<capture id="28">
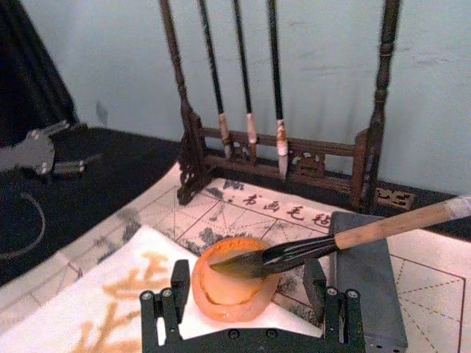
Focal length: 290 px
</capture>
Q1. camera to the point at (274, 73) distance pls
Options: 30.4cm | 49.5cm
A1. 30.4cm

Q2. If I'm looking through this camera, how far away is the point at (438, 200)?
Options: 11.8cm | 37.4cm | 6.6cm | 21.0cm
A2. 37.4cm

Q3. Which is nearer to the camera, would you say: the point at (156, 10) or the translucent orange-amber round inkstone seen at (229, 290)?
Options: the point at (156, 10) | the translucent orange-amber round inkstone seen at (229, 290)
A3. the translucent orange-amber round inkstone seen at (229, 290)

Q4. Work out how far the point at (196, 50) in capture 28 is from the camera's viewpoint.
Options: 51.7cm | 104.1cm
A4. 51.7cm

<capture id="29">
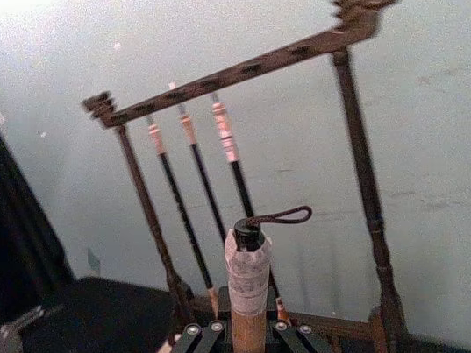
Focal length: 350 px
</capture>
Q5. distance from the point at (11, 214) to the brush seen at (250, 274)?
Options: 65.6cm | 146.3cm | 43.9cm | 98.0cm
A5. 98.0cm

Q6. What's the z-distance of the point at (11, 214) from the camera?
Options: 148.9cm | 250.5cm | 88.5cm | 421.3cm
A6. 88.5cm

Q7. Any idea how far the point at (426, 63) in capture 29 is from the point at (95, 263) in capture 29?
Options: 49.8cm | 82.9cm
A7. 82.9cm

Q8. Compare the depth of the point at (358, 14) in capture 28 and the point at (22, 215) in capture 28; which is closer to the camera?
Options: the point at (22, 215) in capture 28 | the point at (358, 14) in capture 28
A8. the point at (358, 14) in capture 28

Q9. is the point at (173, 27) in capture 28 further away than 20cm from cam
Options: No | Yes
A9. Yes

